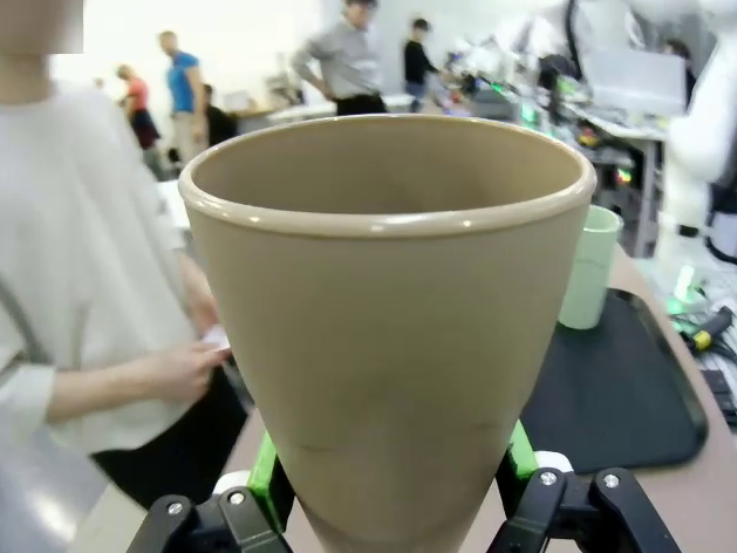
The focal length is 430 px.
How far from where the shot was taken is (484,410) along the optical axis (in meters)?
0.07

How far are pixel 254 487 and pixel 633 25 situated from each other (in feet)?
11.29

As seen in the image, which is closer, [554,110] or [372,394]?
[372,394]

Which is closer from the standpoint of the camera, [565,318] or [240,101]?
[565,318]

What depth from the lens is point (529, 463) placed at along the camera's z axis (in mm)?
100

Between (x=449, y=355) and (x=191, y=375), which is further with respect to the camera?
(x=191, y=375)

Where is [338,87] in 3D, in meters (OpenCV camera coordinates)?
(-0.185, -1.158, 2.442)

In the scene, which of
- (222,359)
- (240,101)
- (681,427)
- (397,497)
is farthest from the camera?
(240,101)

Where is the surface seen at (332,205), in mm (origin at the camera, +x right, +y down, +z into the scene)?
(-10, -20, 118)

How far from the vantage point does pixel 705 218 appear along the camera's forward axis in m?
0.71

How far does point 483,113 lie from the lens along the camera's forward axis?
7.041 feet

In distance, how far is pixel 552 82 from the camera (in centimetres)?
79.5

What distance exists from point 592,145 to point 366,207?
2.31 metres

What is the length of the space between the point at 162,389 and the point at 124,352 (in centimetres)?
7.4

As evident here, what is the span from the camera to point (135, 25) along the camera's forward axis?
3.50 meters

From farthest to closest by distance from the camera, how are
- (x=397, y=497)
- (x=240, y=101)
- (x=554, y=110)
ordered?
(x=240, y=101), (x=554, y=110), (x=397, y=497)

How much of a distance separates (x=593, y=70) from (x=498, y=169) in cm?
255.5

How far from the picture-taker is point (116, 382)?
1.547ft

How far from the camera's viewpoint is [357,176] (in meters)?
0.12

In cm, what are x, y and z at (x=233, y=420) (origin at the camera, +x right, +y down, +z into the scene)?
(-25.0, 26.6, 73.8)

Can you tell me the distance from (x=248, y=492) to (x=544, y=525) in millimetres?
69

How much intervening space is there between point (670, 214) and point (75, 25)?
3.593 ft

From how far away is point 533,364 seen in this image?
0.252ft
